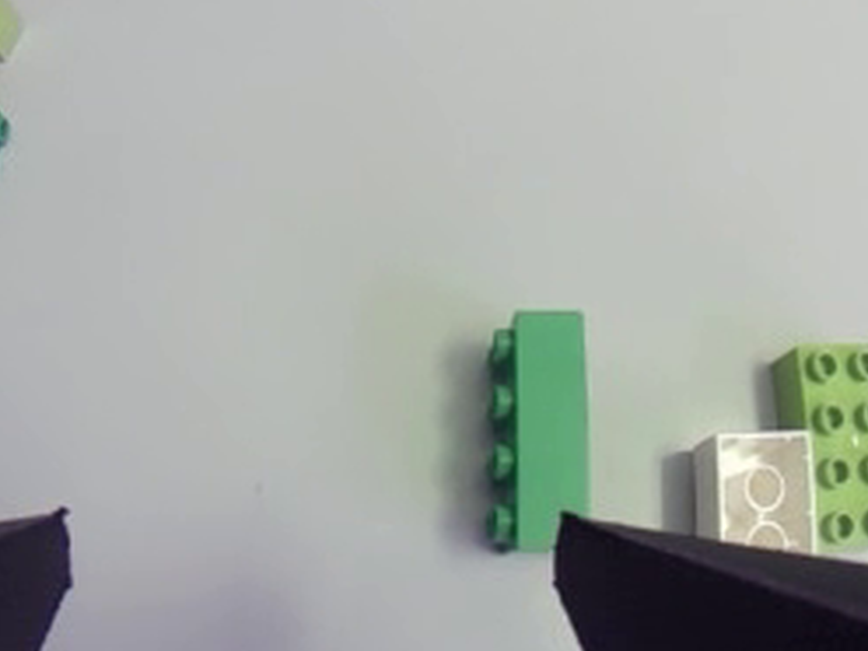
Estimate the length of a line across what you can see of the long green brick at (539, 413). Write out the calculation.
Actual span ≈ 6.1 cm
Endpoints: (539, 313), (539, 551)
Span in pixels = 551 − 313 = 238 px
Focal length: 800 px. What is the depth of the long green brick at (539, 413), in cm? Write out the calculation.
Depth = focal length × actual span ÷ span in pixels = 800 × 6.1 ÷ 238 = 20.5 cm
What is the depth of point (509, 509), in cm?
19.6
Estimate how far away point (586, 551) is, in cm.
10.6
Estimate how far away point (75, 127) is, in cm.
27.5
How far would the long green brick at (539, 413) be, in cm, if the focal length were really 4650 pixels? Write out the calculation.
Depth = focal length × actual span ÷ span in pixels = 4650 × 6.1 ÷ 238 = 119.2 cm
